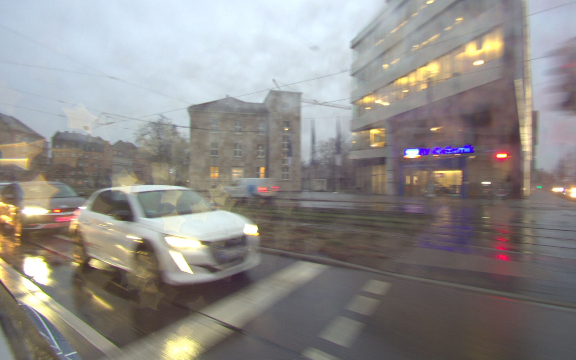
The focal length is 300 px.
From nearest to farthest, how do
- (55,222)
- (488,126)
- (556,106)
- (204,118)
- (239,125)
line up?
(556,106)
(55,222)
(488,126)
(204,118)
(239,125)

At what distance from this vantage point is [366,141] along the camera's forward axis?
38.7m

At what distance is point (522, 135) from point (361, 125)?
16.2 metres

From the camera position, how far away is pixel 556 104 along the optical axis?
4399 mm

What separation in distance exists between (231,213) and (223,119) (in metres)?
43.1

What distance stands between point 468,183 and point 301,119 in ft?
85.6

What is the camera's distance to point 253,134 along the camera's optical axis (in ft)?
156

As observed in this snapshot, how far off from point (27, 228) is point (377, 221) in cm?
1090

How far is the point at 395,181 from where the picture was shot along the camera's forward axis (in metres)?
33.9

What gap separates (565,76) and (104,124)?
24479 millimetres

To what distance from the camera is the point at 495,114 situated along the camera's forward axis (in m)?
29.0

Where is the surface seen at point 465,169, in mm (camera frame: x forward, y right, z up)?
(28235, 17133, 922)

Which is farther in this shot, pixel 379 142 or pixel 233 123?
pixel 233 123

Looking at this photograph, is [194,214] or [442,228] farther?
[442,228]

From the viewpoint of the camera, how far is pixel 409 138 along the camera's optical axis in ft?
122

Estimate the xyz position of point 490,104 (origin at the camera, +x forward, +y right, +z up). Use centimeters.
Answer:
(2652, 1834, 642)

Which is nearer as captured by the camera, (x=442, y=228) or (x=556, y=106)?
(x=556, y=106)

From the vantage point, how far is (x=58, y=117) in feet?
65.1

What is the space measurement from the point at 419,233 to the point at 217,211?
5.87m

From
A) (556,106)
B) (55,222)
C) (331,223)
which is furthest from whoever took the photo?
(331,223)

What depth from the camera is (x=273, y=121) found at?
153 ft

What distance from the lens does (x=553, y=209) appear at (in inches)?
620

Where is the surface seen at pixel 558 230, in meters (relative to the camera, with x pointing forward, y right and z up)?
(9.27, 8.50, -1.54)
